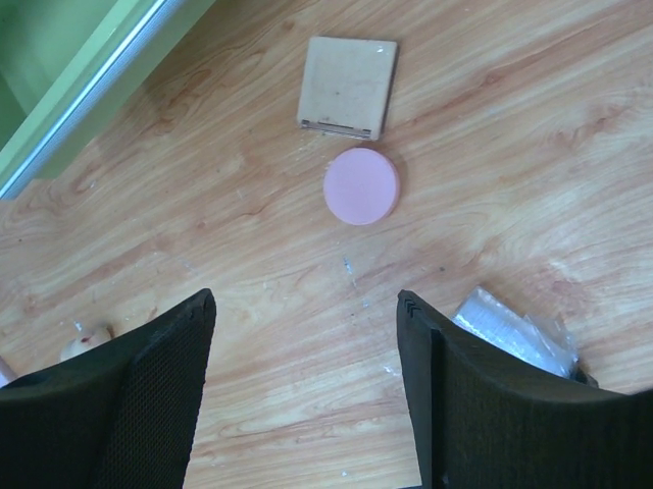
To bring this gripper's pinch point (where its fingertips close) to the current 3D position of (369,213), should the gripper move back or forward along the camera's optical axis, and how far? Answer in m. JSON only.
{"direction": "forward", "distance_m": 0.161}

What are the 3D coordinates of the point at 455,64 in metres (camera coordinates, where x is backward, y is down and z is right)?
(-0.292, -0.120, 0.086)

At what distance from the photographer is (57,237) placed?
477 mm

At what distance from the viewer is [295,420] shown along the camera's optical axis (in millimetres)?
376

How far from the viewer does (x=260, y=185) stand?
36.4 cm

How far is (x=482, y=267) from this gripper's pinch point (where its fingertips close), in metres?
0.188

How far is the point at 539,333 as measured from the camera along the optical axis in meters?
0.267

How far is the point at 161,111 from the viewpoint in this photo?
398mm

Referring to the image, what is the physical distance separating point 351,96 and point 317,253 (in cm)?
12.1

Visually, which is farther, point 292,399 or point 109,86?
point 292,399

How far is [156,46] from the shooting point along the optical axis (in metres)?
0.272

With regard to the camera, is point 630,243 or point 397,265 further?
point 397,265

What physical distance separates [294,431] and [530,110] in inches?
12.17

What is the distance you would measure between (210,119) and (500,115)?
0.766 ft

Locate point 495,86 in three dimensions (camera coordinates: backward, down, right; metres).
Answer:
(-0.283, -0.103, 0.109)

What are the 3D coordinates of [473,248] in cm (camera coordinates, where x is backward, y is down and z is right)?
(-30.0, 0.2, 10.1)

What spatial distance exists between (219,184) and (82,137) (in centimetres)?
11.1

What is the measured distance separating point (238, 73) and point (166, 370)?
1.024ft

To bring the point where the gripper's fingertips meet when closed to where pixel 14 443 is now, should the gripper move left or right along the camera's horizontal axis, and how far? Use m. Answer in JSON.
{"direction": "left", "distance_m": 0.032}

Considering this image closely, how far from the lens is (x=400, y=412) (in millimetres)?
335

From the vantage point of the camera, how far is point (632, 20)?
0.250 metres

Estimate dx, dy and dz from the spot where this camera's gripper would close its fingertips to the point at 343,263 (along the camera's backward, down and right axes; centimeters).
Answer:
(-19.2, -0.4, 2.0)

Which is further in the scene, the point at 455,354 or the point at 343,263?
the point at 343,263

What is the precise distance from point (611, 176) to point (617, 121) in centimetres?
3.2

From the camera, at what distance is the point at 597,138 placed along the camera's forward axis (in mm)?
263

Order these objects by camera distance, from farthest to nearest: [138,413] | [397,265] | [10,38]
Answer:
1. [10,38]
2. [397,265]
3. [138,413]

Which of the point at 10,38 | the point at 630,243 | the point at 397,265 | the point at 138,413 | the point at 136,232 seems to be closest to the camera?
the point at 138,413
